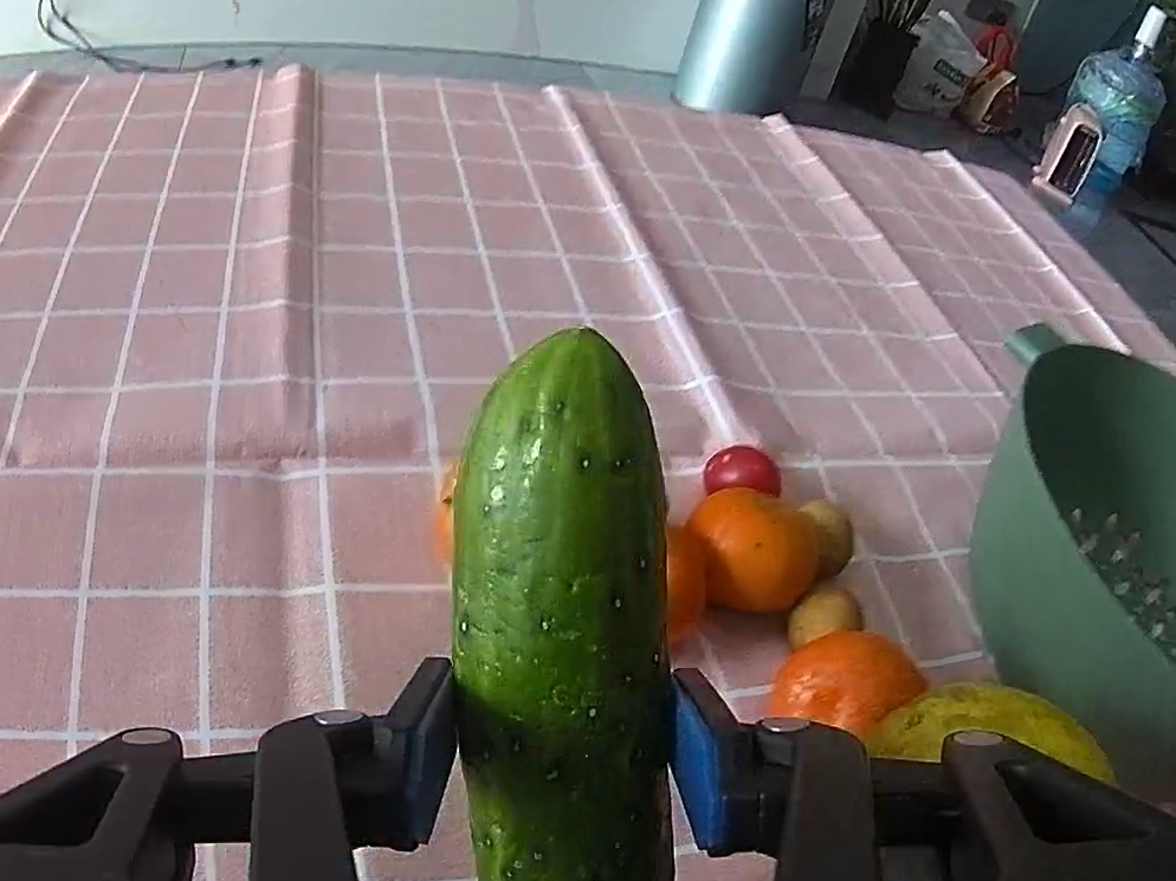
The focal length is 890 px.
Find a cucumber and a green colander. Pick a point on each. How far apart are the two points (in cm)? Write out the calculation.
Cucumber: at (562, 658), depth ≈ 12.6 cm
Green colander: at (1160, 583), depth ≈ 34.6 cm
Gap in the image plane ≈ 28.0 cm
Depth gap = 34.6 − 12.6 = 22.0 cm
Total distance = √(gap in the image plane² + depth gap²) = √(28.0² + 22.0²) = 35.6 cm
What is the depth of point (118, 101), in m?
0.444
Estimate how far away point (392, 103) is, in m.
0.494
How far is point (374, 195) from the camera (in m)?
0.420
